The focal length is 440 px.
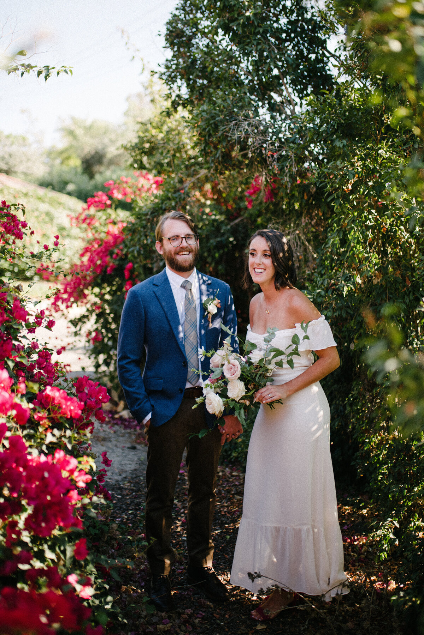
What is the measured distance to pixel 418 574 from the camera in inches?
84.3

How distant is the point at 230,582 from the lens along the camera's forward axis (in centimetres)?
270

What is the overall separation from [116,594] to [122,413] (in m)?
5.03

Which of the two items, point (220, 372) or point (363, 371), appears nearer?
point (220, 372)

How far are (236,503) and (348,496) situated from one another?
1.05 metres

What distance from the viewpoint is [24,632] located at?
82 centimetres

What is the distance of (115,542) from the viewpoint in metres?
2.08

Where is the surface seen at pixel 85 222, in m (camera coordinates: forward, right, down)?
(6.41, -1.83, -1.38)

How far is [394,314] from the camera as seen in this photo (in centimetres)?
267

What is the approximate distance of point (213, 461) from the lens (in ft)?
9.43

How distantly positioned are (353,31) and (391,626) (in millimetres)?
2796

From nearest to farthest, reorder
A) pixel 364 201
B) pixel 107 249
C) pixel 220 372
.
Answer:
pixel 220 372
pixel 364 201
pixel 107 249

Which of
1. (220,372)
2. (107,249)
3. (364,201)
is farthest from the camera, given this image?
(107,249)

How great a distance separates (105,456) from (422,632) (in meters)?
1.54

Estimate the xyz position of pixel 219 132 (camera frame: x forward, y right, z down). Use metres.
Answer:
(4.22, 0.08, -1.77)

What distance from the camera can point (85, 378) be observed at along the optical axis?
6.56ft

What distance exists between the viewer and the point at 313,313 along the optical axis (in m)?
2.66

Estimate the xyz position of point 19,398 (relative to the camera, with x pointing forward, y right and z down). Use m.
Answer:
(1.62, -0.70, 0.30)

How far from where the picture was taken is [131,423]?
6637mm

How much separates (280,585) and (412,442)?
3.68 ft

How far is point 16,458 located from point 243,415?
137cm

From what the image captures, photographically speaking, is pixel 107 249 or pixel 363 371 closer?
pixel 363 371

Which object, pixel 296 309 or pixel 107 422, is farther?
pixel 107 422
